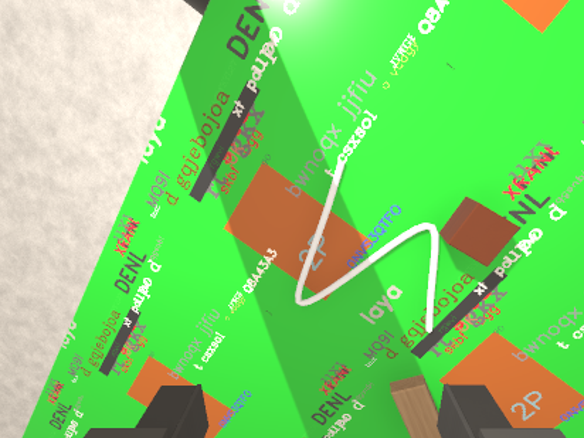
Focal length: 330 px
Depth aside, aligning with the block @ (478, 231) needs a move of 105 millimetres to the right and 29 millimetres up.
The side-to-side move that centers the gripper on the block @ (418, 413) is 89 millimetres to the right.
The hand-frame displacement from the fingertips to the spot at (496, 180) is 126 millimetres to the right, 58 millimetres up and 154 millimetres forward.
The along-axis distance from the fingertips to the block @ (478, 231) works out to 123 millimetres.
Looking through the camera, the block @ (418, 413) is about 296 millimetres away.
